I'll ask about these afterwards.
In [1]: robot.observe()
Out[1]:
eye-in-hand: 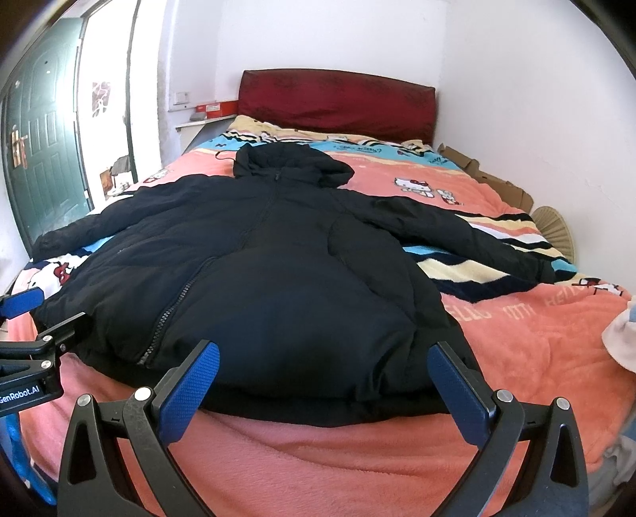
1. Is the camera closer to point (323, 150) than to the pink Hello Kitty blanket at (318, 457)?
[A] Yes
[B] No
[B]
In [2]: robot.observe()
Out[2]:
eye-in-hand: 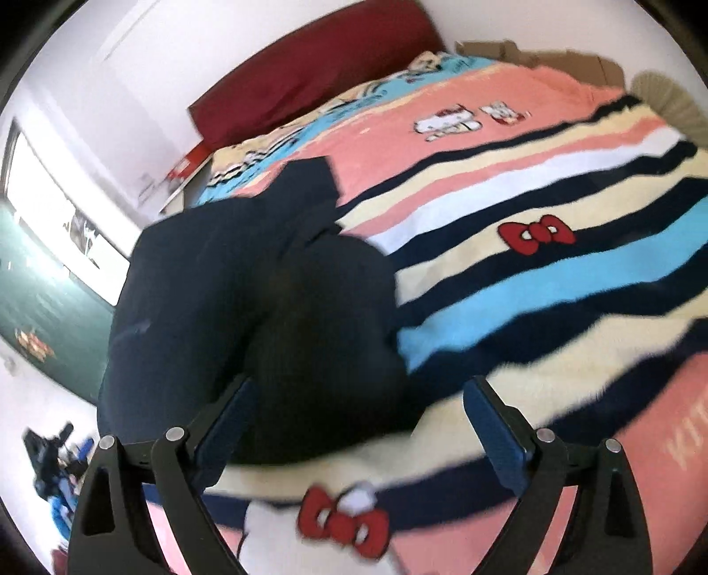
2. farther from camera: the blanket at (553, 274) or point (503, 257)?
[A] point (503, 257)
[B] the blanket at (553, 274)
[A]
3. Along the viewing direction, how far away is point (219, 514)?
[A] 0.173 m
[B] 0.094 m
[A]
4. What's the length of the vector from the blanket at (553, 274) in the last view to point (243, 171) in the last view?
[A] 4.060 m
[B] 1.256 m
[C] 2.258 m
[B]
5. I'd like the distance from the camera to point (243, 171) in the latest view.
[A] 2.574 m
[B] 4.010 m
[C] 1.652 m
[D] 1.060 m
[D]
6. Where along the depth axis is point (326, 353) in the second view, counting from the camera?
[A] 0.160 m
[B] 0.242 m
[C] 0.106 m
[A]
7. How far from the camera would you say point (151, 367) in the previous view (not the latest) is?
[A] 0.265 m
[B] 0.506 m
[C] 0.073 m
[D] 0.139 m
[D]
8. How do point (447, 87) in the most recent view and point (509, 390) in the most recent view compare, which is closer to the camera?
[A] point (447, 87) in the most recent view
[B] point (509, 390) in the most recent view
[B]
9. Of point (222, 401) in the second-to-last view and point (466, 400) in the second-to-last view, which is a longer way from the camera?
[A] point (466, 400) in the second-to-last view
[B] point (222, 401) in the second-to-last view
[B]
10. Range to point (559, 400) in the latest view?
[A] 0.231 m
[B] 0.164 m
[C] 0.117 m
[C]
